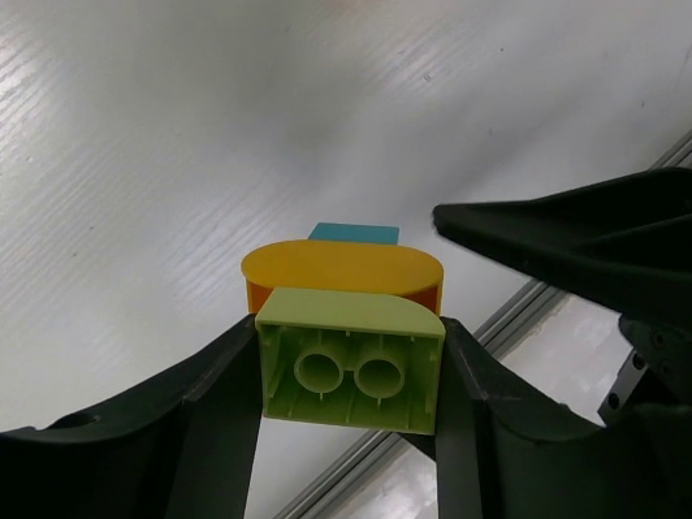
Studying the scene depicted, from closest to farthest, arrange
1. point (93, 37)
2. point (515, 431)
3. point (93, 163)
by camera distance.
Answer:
point (515, 431) → point (93, 37) → point (93, 163)

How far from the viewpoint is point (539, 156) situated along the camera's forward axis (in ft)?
1.164

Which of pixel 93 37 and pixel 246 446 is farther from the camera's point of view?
pixel 93 37

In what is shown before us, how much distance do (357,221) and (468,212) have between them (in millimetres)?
180

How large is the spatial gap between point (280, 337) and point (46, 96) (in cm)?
16.9

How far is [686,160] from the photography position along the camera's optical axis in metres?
0.427

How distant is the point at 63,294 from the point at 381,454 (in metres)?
0.279

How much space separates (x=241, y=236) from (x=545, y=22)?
0.225 metres

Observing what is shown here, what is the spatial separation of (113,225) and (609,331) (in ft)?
1.452

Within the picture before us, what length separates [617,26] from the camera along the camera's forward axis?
1.098ft

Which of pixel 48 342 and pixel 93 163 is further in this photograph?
pixel 48 342

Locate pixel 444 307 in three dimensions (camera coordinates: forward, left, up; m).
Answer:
(0.380, -0.074, -0.036)

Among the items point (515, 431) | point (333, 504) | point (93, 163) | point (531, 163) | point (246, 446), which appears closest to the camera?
point (515, 431)

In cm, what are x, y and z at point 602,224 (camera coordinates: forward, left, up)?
(14.3, -7.3, 1.0)

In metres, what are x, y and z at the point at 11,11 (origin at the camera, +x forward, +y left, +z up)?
(0.207, 0.132, 0.098)

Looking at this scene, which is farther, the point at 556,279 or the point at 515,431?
the point at 556,279

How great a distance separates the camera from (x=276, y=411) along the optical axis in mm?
136

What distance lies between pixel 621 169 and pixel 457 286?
16.4 centimetres

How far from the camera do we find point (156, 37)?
0.758ft

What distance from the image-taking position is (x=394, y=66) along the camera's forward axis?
0.283 metres

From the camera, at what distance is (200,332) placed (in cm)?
30.4

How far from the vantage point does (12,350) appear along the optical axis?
263 mm

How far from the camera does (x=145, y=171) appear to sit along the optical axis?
253 millimetres
